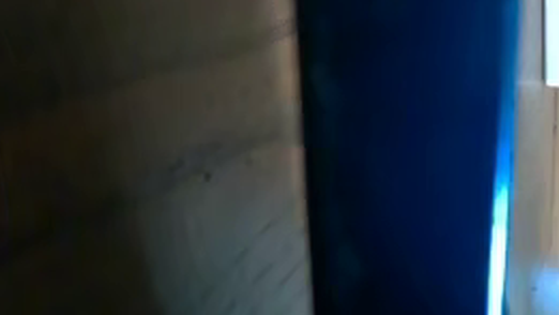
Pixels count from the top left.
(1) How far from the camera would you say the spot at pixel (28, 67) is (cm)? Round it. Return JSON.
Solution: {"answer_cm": 8}
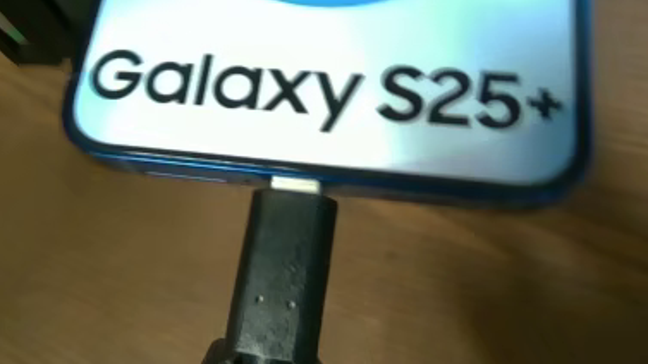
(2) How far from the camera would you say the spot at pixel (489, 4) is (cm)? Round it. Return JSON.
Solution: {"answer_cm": 8}
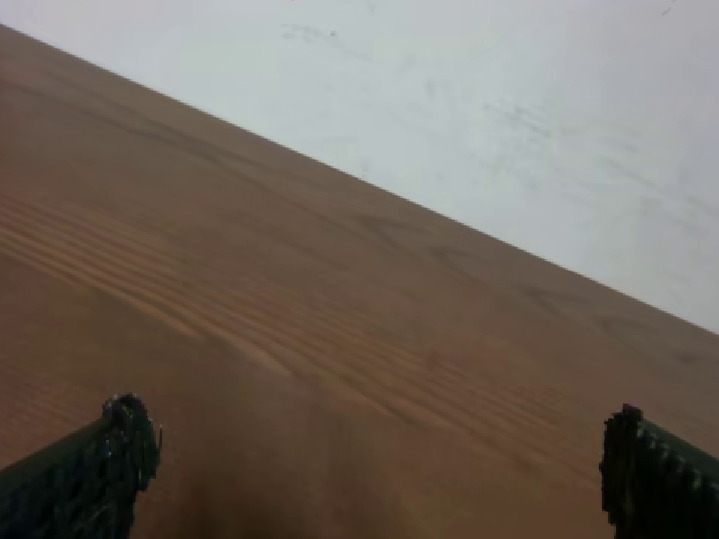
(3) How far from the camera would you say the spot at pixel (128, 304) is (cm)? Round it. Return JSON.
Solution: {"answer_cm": 31}
